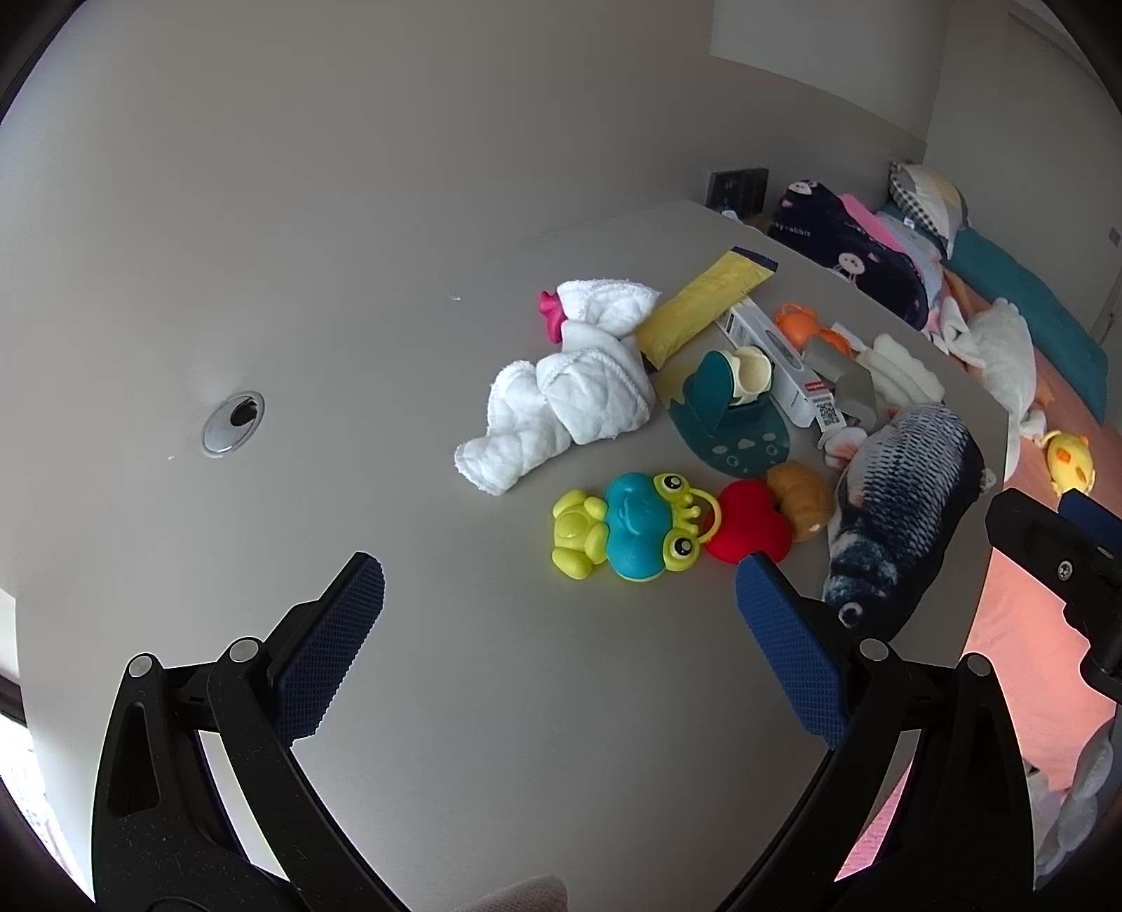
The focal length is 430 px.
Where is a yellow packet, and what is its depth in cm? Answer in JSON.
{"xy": [726, 283], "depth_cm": 29.8}
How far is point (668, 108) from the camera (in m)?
0.38
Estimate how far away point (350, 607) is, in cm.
8.7
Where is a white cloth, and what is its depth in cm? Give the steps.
Location: (590, 391)
Opposite edges: (514, 483), (648, 288)
Size in the image = sqrt((648 - 514)^2 + (483 - 288)^2) = 237 px
Physical size ≈ 13.2 cm
Depth = focal length * physical size / size in the image = 430 * 13.2 / 237 = 23.9 cm
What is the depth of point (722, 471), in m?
0.24
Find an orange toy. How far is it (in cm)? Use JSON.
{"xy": [796, 321], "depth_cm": 29.4}
